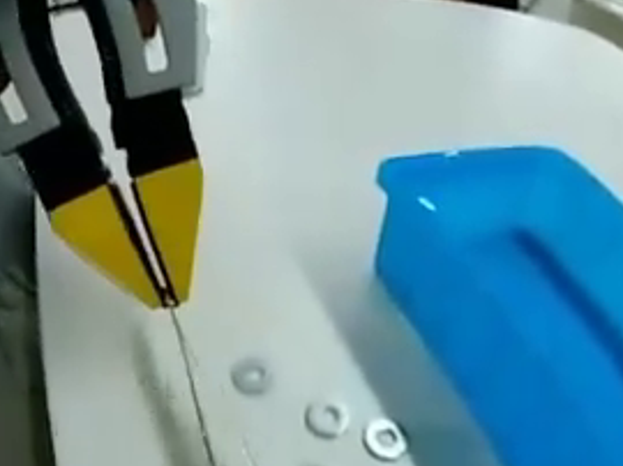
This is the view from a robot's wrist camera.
Of point [326, 134] and point [88, 282], nearest the camera position is point [88, 282].
The camera is separated from the blue container @ [566, 340] by 0.20m.
Seen from the camera, point [79, 42] lies further off than point [24, 414] by about 0.30m.
From where the picture was taken, point [621, 432] is about 0.16m away.
Point [568, 280] lies at roughly 0.23m from the camera.
Point [88, 139] is at a depth of 0.13m.
The distance from the blue container @ [566, 340] to point [568, 280] is 0.04m.
